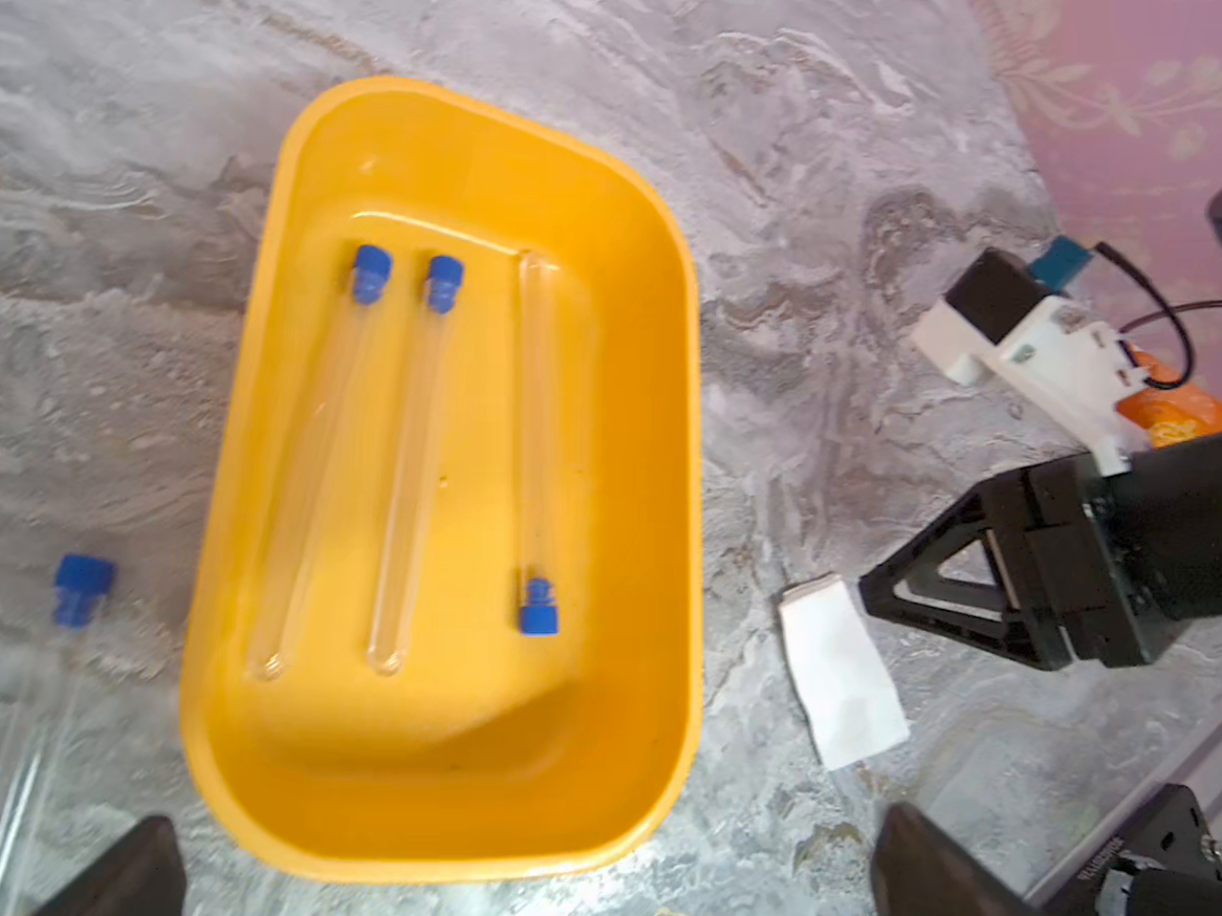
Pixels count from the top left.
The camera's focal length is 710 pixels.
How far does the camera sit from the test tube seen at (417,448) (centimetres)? ~28.5 cm
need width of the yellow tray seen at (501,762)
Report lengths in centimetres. ~16.3 cm
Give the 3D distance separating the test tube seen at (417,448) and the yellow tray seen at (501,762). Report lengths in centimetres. ~11.9 cm
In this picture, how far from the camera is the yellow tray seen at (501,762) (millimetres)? ~270 mm
